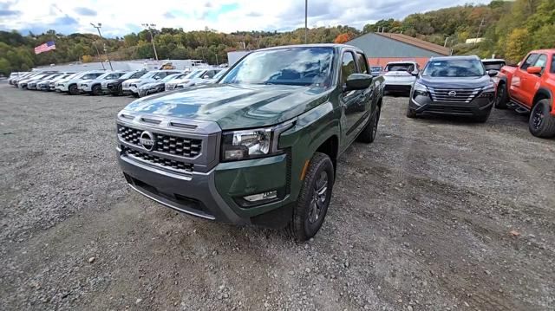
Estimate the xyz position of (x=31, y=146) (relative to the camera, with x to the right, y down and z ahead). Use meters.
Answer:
(-5.38, -0.19, 5.76)

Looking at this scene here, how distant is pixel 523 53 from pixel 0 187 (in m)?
45.5

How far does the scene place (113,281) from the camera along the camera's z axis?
2.09m

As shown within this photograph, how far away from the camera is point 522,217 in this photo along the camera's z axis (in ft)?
9.28

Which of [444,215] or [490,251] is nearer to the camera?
[490,251]

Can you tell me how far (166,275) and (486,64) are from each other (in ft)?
52.2

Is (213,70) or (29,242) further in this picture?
(213,70)

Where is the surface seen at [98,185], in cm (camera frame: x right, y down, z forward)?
(-253, 43, 372)

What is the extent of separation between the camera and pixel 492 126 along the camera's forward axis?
6.53 metres

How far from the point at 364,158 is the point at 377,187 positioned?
1.09 meters

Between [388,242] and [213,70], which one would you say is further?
[213,70]

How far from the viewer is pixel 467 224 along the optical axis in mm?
2727

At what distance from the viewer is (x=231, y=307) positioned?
186cm

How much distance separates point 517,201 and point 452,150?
1.91 metres

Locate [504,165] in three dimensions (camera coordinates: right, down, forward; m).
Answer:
(3.64, 0.15, 4.22)

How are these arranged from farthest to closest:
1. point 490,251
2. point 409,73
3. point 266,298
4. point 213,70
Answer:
point 213,70, point 409,73, point 490,251, point 266,298

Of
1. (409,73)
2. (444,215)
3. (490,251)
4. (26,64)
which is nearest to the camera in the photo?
(490,251)

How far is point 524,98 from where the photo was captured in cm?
635

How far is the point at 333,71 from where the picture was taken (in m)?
2.88

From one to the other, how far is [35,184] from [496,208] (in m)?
6.09

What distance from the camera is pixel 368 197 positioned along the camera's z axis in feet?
10.8

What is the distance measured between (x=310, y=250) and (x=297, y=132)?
1.12m

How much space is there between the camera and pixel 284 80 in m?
2.95
